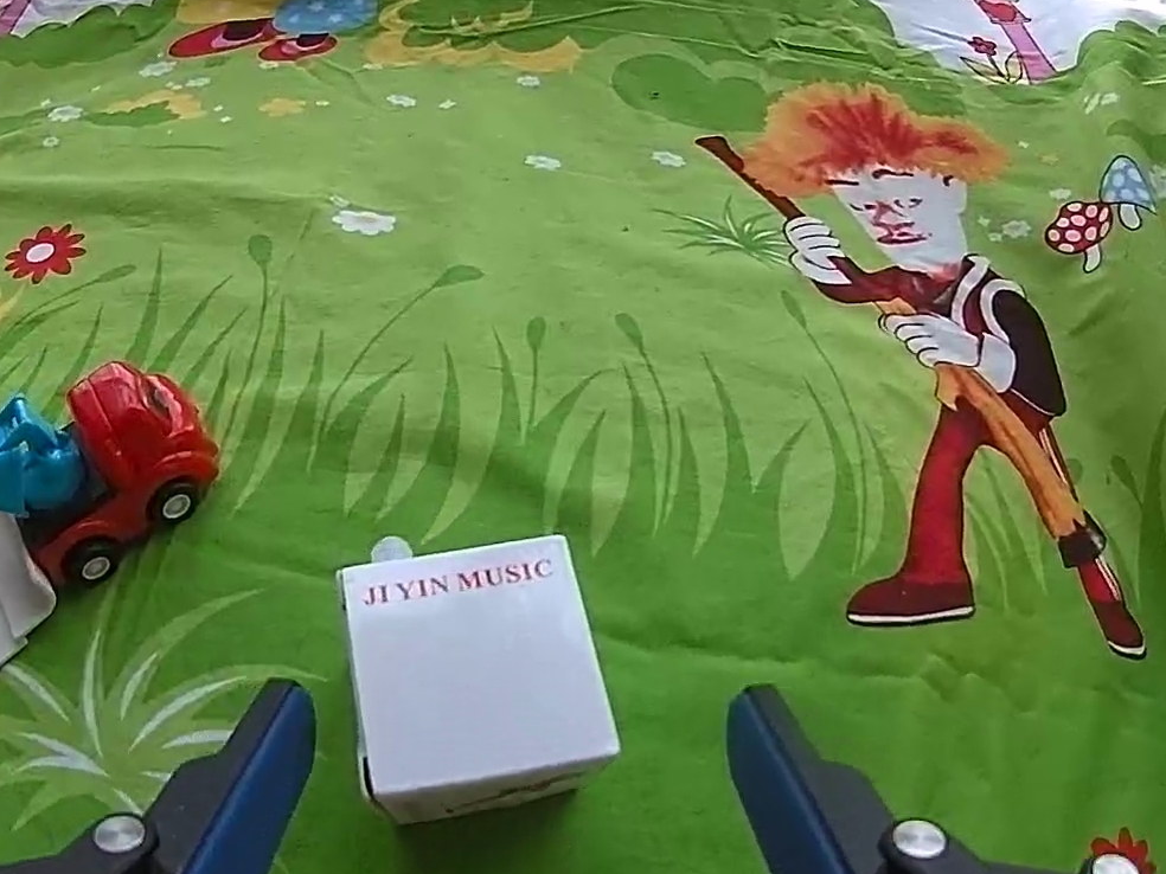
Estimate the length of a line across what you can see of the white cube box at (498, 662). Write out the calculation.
Physical size ≈ 4.0 cm
Opposite edges: (353, 692), (594, 643)
Size in pixels = sqrt((594 - 353)^2 + (692 - 643)^2) = 246 px
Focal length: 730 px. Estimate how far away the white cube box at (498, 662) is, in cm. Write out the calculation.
Depth = focal length * physical size / size in pixels = 730 * 4.0 / 246 = 11.9 cm
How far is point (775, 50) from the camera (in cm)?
29.1
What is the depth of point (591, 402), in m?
0.197
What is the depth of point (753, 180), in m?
0.262
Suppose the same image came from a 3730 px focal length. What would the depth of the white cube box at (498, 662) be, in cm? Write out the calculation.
Depth = focal length * physical size / size in pixels = 3730 * 4.0 / 246 = 60.7 cm
